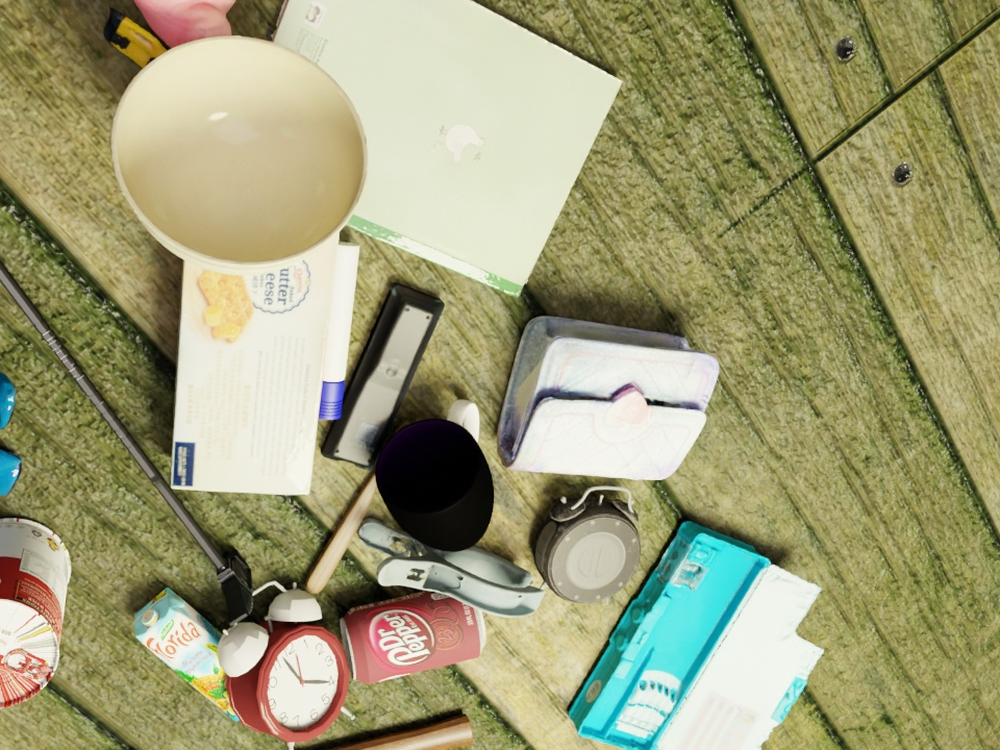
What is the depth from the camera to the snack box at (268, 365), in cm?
69.0
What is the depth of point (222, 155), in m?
0.558
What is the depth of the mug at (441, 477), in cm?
75.9
